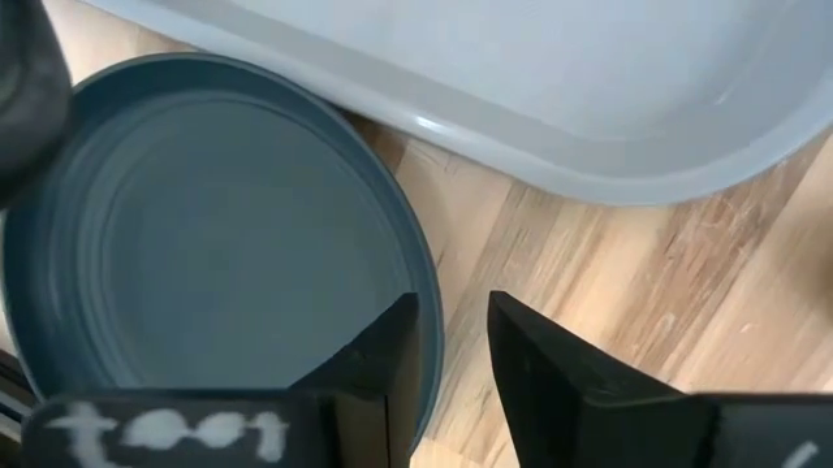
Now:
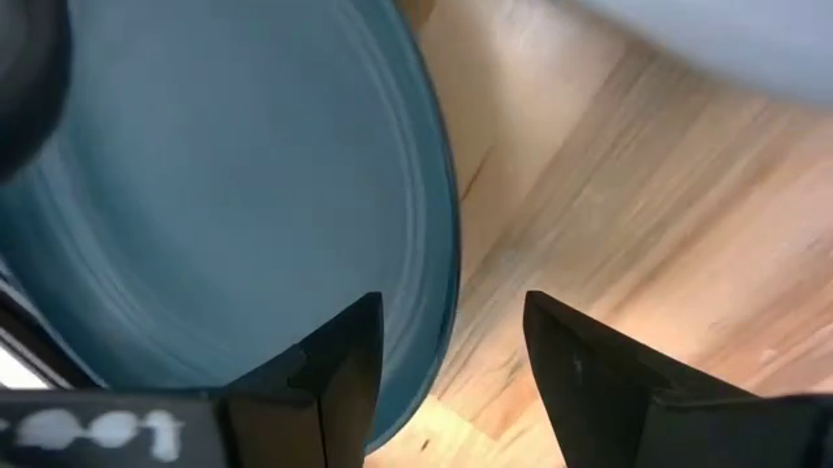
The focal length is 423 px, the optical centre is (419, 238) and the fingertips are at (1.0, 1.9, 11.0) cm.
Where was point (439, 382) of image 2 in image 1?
[431, 426]
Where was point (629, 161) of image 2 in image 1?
[528, 243]
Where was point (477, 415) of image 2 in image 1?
[464, 446]
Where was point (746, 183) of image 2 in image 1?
[590, 250]
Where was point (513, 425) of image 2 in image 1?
[492, 448]
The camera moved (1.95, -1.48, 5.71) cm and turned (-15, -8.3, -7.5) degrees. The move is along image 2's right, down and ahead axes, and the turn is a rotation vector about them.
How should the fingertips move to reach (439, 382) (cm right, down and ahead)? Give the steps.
In image 1: (431, 426)
Lens distortion: small
Corrected for the turn = (431, 426) rotated by (15, 8.3, 7.5) degrees = (474, 310)
Parallax in y = 310 − 382 = -72 px
Pixels from centre = 310 − 238 = 72 px
Depth = (focal length × move down − pixels from centre × move ahead) ÷ parallax = (423 × (-1.48) − 72 × 5.71) ÷ (-72) = (-626.04 − 411.12) ÷ (-72) = -1037.16 ÷ (-72) = 14.4 cm
Right of the camera = (x − centre x) × depth ÷ focal length = (439 − 419) × 14.4 ÷ 423 = 0.7 cm
Down from the camera = (y − centre y) × depth ÷ focal length = (382 − 238) × 14.4 ÷ 423 = 4.9 cm
Offset = (right, down, depth) − fingertips = (0.7, 4.9, 14.4) − (1.0, 1.9, 11.0) = (-0.3, 3.0, 3.4) cm
Between the fingers? no
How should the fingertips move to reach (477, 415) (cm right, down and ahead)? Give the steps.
In image 1: (464, 446)
Lens distortion: small
Corrected for the turn = (464, 446) rotated by (15, 8.3, 7.5) degrees = (502, 332)
Parallax in y = 332 − 415 = -83 px
Pixels from centre = 332 − 238 = 94 px
Depth = (focal length × move down − pixels from centre × move ahead) ÷ parallax = (423 × (-1.48) − 94 × 5.71) ÷ (-83) = (-626.04 − 536.74) ÷ (-83) = -1162.78 ÷ (-83) = 14.0 cm
Right of the camera = (x − centre x) × depth ÷ focal length = (477 − 419) × 14.0 ÷ 423 = 1.9 cm
Down from the camera = (y − centre y) × depth ÷ focal length = (415 − 238) × 14.0 ÷ 423 = 5.9 cm
Offset = (right, down, depth) − fingertips = (1.9, 5.9, 14.0) − (1.0, 1.9, 11.0) = (0.9, 4.0, 3.0) cm
Between the fingers? no
